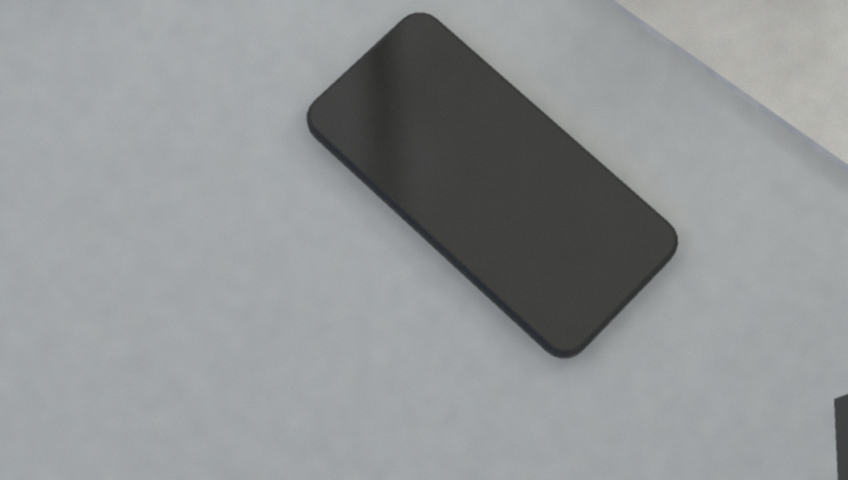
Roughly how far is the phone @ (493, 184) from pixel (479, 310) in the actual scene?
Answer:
Just about 5.3 cm.
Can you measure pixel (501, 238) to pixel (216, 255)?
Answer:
Approximately 11.8 cm.
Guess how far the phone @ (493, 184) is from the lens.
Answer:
64.5 cm.
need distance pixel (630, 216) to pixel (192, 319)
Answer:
I'd say 18.5 cm.
